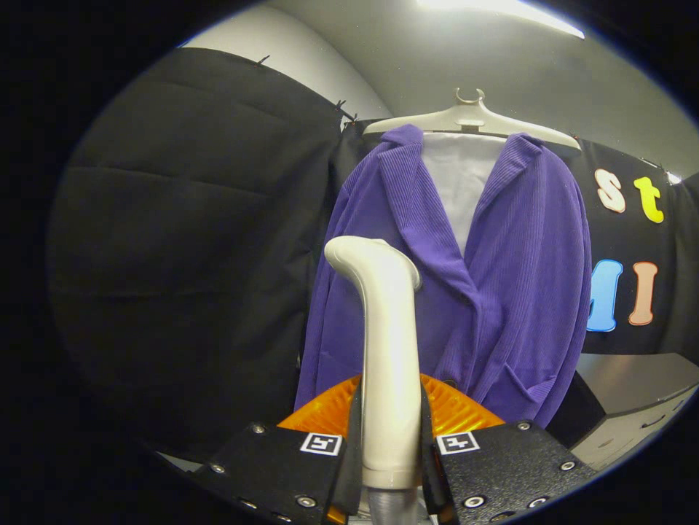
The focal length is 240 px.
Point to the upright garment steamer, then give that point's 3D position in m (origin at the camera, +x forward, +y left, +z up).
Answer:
[386,350], at (0.114, -0.018, -0.052)

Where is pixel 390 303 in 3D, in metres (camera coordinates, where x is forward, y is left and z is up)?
(0.133, -0.023, -0.027)

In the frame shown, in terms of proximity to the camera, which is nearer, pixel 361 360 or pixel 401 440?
pixel 401 440

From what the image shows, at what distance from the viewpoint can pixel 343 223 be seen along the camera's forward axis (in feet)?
1.08

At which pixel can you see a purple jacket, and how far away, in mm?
(499,292), 217 mm

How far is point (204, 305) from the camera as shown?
2.117ft

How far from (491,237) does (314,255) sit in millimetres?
752

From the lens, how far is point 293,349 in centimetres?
83.4

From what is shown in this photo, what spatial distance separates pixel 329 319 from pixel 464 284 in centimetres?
18.3

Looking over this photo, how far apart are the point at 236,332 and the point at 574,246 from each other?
0.90 meters

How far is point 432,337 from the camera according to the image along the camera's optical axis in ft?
0.80

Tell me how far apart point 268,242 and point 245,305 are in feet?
0.85

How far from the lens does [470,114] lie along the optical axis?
290mm

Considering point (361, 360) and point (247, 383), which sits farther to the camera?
point (247, 383)

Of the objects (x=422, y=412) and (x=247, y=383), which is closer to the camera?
(x=422, y=412)

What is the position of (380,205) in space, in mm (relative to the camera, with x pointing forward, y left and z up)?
(286, -36, 80)

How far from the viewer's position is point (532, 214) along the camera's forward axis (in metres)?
0.21

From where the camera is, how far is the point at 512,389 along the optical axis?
17.3 centimetres

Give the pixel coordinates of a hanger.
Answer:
[470,117]

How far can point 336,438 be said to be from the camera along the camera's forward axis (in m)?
0.06
